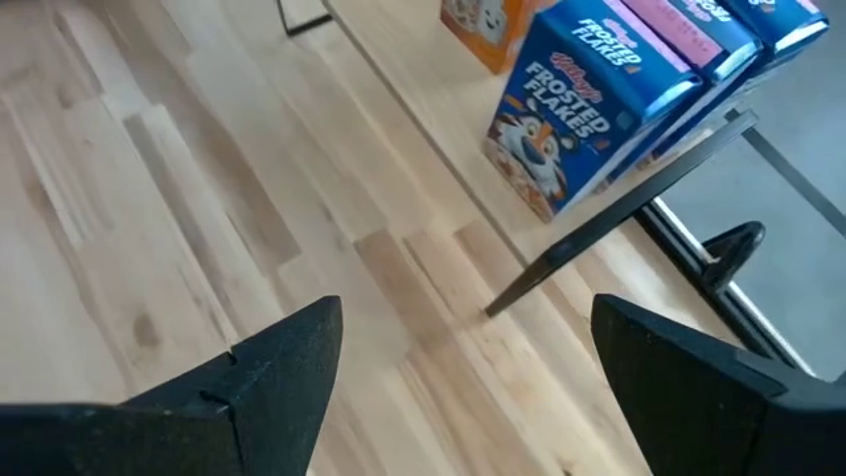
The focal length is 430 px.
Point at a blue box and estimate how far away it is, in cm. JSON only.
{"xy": [600, 81], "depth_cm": 19.0}
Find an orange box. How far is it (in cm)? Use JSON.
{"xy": [489, 24], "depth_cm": 30.2}
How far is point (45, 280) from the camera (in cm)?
38.7
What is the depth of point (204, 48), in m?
0.49
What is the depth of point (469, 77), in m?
0.33
